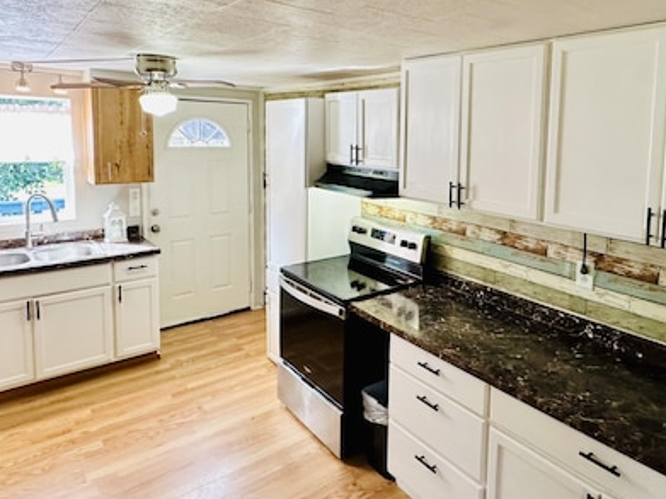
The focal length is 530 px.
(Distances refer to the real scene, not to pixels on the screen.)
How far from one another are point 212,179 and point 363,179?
2032 millimetres

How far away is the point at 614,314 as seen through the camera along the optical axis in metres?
2.26

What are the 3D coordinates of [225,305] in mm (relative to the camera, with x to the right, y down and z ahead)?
(-1037, 542, 5221)

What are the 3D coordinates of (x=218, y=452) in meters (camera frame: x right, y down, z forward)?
(-0.64, 1.15, 3.06)

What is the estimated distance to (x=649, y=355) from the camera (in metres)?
2.09

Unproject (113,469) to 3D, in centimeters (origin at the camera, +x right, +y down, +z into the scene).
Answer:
(-118, 118, 292)

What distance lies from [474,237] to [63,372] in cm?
291

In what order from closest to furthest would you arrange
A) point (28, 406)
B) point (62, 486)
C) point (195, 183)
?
1. point (62, 486)
2. point (28, 406)
3. point (195, 183)

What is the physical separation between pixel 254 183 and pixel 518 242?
309 cm

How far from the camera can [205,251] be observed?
5.00 meters

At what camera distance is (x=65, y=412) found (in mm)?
3483

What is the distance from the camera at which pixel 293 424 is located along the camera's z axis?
3.35 m

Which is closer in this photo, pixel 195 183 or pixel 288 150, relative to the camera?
pixel 288 150

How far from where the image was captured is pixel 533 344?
2.27 m

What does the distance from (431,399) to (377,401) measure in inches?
21.2

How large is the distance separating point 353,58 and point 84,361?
2.79 meters

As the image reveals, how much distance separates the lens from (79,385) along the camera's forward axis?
3838mm

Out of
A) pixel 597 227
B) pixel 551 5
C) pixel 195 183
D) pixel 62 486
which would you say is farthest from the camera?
pixel 195 183

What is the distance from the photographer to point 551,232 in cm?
248

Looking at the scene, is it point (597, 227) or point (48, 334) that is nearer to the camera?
point (597, 227)

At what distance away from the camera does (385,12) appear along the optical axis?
171cm

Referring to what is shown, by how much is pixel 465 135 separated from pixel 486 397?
1178 millimetres

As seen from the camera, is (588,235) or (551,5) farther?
(588,235)
